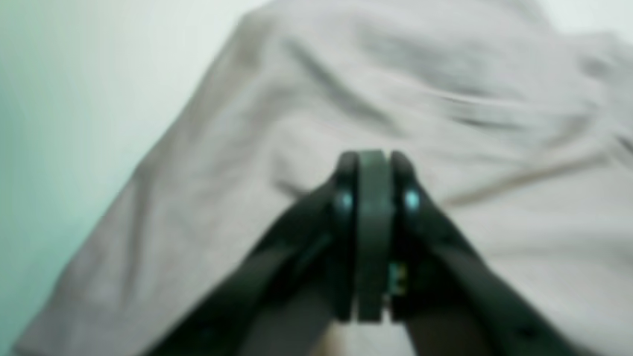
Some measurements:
The camera depth at the surface at <197, 294> is 18.4 cm.
In camera coordinates, the surface at <491, 62> has a depth of 19.4 cm.
The surface at <236, 237> lies at roughly 18.7 cm from the camera.
The surface at <83, 302> appears at a camera distance of 18.7 cm.
